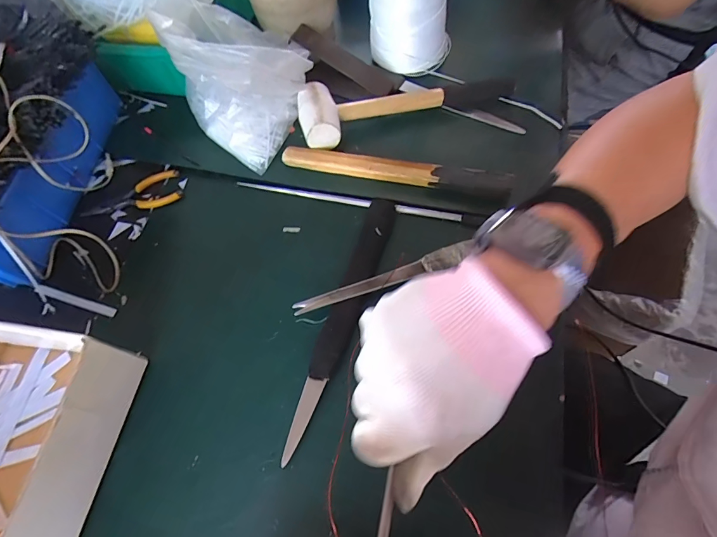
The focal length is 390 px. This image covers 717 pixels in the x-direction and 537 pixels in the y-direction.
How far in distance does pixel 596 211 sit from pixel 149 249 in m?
0.436

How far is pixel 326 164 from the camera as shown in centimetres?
44.7

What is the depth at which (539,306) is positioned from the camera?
0.755ft

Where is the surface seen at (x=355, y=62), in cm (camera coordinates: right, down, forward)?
(-0.4, -25.8, 49.0)

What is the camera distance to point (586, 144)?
0.302 m

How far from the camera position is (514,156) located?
44.2 centimetres

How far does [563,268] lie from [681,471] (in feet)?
0.549

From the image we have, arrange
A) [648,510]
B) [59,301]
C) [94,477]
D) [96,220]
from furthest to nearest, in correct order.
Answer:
[96,220], [59,301], [94,477], [648,510]

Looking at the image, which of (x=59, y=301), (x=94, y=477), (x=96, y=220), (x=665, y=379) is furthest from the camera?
(x=665, y=379)

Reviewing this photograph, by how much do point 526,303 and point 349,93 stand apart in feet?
1.240

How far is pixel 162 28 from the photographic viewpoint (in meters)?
0.412

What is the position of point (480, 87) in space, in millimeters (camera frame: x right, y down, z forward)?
(149, -223, 480)

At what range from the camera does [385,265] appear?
0.411 meters

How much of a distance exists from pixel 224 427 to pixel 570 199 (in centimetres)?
33.7

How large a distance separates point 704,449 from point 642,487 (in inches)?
2.41

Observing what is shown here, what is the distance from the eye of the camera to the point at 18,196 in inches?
16.02

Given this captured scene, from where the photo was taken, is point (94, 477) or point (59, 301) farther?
point (59, 301)

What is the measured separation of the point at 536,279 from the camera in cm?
22.5

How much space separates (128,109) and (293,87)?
273 mm

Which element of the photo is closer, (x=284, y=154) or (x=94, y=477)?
(x=94, y=477)

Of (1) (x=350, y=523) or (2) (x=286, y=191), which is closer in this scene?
(1) (x=350, y=523)

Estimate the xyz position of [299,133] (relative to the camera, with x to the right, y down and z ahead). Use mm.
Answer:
(-73, -168, 486)

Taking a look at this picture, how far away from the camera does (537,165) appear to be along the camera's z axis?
42.9 centimetres
